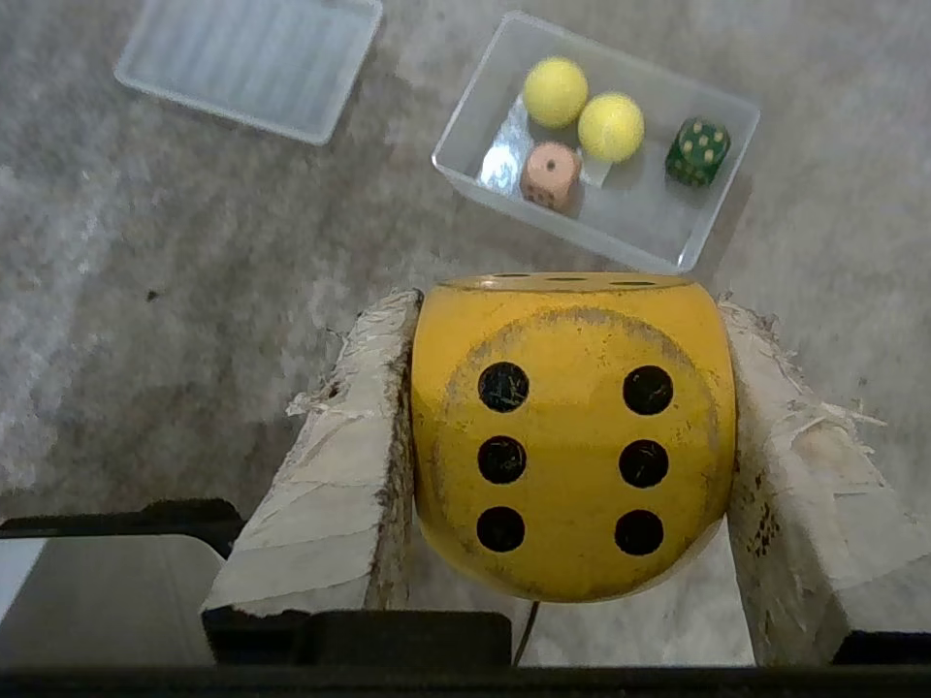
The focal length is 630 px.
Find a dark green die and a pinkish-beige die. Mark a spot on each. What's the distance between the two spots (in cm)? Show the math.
Dark green die: pixel (697, 151), depth ≈ 59.8 cm
Pinkish-beige die: pixel (552, 175), depth ≈ 60.5 cm
Offset across the image ≈ 14.2 cm
Depth offset = 60.5 - 59.8 = 0.7 cm
Distance = sqrt(offset across the image^2 + depth offset^2) = sqrt(14.2^2 + 0.7^2) = 14.2 cm
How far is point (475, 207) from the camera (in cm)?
66.1
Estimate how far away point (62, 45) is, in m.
0.728
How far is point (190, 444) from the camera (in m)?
0.641
